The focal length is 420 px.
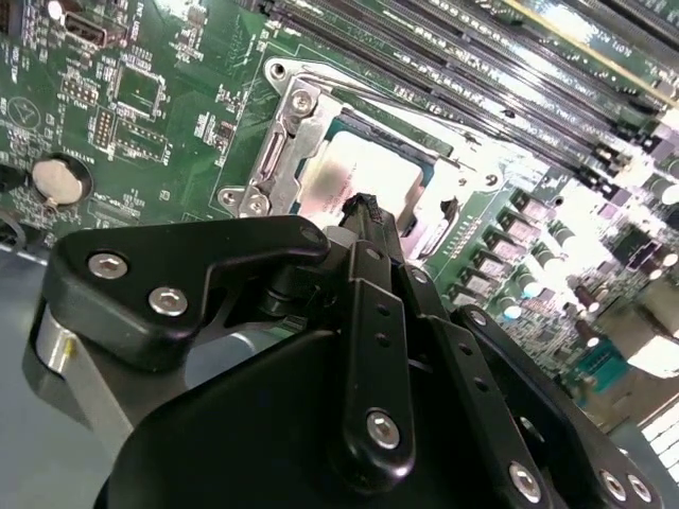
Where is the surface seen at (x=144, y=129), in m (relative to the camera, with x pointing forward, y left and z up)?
(0.167, 0.077, 0.049)

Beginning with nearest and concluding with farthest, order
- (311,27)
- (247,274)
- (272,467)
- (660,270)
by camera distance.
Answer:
(272,467)
(247,274)
(311,27)
(660,270)

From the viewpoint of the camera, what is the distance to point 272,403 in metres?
0.07

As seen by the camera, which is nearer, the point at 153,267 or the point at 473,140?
the point at 153,267

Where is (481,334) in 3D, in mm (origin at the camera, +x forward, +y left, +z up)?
(115, -39, -23)

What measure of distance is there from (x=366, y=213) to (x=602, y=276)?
0.12 metres

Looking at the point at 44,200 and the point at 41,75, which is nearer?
the point at 41,75

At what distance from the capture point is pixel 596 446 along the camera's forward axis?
0.09 metres

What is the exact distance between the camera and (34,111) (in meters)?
0.17

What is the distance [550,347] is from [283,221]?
0.564 ft

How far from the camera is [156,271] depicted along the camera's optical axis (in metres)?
0.08

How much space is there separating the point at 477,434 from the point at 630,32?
0.15m

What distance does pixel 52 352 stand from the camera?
7.6 cm

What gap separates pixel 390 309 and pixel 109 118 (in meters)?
0.14

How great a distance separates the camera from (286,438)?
65 mm

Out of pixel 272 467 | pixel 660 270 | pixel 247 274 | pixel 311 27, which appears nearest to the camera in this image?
pixel 272 467

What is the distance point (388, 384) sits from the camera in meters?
0.07

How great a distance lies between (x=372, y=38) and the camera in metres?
0.15

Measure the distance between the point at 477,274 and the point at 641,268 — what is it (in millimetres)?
70

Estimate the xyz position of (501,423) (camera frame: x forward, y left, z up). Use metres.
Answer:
(0.077, -0.030, -0.032)

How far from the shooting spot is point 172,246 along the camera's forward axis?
0.09 meters

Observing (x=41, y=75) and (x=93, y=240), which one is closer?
(x=93, y=240)
